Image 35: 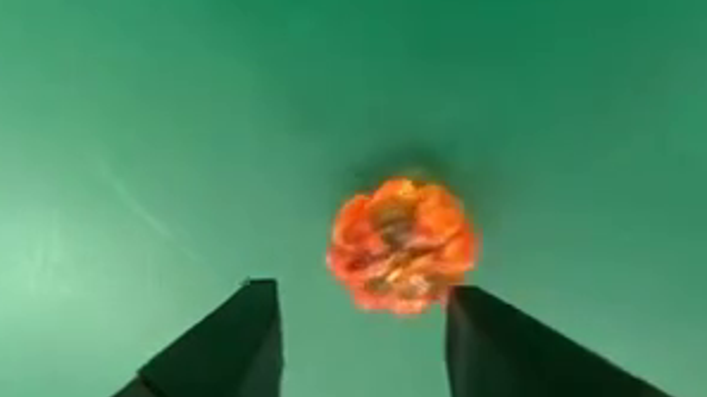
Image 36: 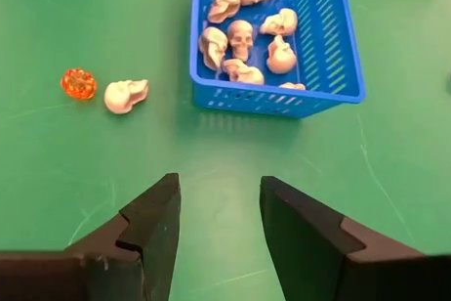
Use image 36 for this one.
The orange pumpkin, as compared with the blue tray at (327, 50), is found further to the left in the image.
